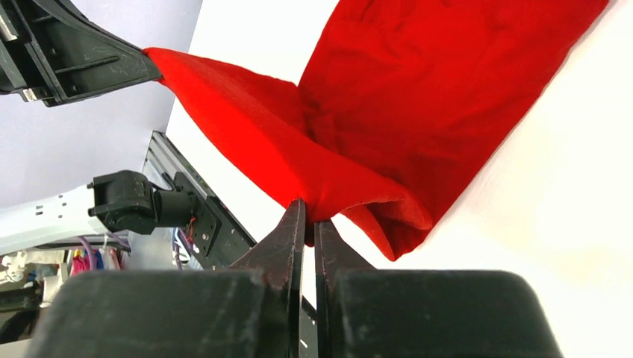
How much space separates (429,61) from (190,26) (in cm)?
65.0

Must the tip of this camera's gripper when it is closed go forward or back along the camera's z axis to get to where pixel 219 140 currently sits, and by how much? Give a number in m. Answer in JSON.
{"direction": "forward", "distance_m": 0.047}

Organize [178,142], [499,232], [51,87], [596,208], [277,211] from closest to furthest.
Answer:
1. [596,208]
2. [499,232]
3. [51,87]
4. [277,211]
5. [178,142]

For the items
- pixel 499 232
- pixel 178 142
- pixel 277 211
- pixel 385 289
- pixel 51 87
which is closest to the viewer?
pixel 385 289

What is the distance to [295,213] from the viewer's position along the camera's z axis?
0.403ft

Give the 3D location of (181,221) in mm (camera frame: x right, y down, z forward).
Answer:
(-232, 70, 543)

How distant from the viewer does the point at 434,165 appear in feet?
0.876

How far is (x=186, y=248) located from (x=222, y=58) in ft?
1.120

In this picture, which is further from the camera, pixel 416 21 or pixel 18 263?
pixel 18 263

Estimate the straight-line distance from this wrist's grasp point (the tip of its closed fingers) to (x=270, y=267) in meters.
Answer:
0.068

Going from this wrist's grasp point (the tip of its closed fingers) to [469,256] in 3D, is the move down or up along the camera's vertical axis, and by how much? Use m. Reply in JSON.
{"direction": "down", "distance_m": 0.042}

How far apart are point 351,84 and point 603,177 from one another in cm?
22.2

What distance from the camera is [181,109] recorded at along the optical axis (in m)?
0.665

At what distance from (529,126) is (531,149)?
0.055ft

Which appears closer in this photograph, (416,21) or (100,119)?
(416,21)

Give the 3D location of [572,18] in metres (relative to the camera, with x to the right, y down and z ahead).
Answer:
(0.165, -0.105, 0.208)

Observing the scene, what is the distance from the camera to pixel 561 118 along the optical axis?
0.212m

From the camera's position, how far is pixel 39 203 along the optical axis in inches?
17.67

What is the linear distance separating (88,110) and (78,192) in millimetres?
310

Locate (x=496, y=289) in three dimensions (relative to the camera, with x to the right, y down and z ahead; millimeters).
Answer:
(18, 11, 33)

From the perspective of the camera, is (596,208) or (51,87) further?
(51,87)

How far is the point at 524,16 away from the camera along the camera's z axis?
225 millimetres

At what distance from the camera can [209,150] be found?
0.558 metres

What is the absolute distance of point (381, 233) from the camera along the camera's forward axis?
0.272 meters

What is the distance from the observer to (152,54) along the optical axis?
27.5cm

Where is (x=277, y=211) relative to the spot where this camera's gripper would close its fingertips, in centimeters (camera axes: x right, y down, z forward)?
(-4.9, 2.3, 26.1)

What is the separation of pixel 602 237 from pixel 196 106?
267mm
